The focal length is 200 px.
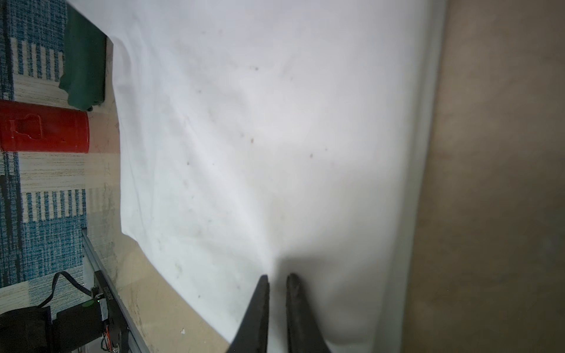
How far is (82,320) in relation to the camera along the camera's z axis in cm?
32.8

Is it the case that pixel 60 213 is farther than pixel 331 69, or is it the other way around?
pixel 60 213

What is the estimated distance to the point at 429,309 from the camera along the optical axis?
2.57 inches

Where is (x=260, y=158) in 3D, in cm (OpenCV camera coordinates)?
(-0.9, -0.7, 9.2)

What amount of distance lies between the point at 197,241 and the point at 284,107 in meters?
0.092

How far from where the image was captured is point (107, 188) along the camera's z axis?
0.341 meters

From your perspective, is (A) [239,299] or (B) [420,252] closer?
(B) [420,252]

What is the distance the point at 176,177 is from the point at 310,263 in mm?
100

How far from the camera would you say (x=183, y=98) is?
0.399 ft

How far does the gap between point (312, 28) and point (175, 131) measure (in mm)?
100

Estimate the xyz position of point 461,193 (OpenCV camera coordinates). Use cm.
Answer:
(5.4, 0.5, 5.9)

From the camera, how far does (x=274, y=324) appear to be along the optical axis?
0.320 ft

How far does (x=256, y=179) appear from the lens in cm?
9.4

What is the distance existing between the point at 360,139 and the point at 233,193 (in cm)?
6.5

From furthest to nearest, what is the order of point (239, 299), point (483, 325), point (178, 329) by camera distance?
point (178, 329)
point (239, 299)
point (483, 325)

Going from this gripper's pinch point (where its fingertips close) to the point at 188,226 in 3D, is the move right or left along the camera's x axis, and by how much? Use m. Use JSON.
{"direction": "left", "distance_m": 0.057}

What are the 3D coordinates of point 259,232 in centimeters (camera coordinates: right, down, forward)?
(-1.0, 2.7, 9.8)

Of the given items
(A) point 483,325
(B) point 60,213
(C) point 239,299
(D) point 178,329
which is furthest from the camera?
(B) point 60,213

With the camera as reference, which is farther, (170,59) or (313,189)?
(170,59)

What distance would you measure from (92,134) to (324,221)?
0.530 meters

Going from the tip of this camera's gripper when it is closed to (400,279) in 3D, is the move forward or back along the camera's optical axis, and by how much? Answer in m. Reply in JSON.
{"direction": "back", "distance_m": 0.024}

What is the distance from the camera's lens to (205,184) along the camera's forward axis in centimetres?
11.4

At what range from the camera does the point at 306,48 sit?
75 millimetres

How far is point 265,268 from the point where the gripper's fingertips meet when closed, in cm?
1.0

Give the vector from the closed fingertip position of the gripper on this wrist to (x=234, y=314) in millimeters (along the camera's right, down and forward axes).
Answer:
(-25, 25, 20)

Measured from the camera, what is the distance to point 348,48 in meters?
0.066
